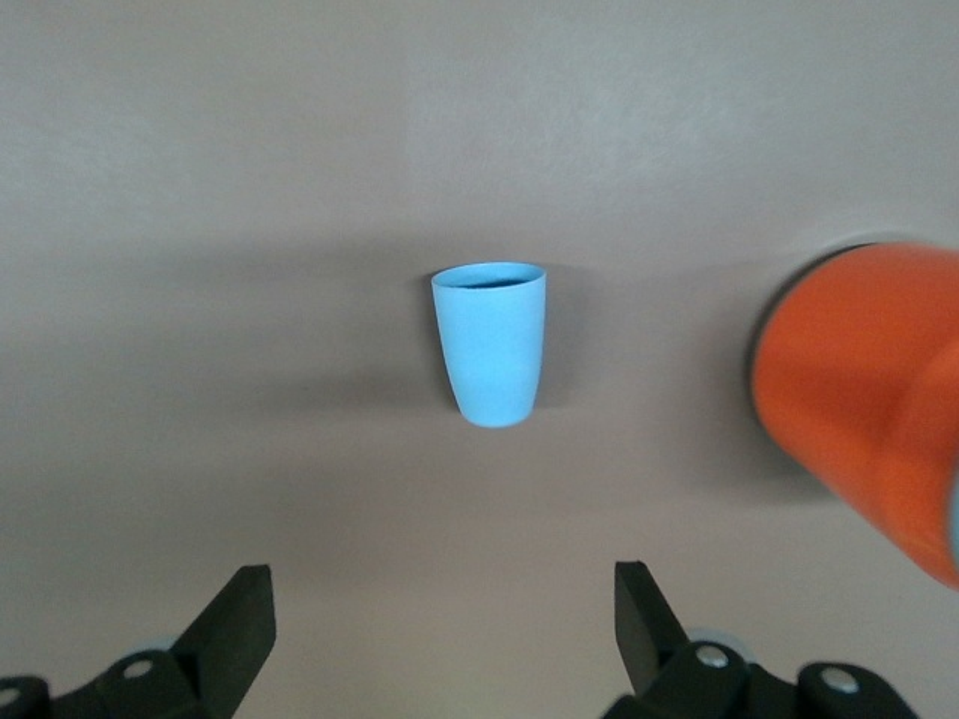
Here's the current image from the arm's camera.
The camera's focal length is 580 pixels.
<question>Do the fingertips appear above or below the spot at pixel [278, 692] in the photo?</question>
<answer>Above.</answer>
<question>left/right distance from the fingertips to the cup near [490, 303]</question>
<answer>Right: 1.7 centimeters.</answer>
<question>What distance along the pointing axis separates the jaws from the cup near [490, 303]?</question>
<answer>21.1 centimeters.</answer>
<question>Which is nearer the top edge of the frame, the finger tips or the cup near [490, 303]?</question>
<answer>The cup near [490, 303].</answer>
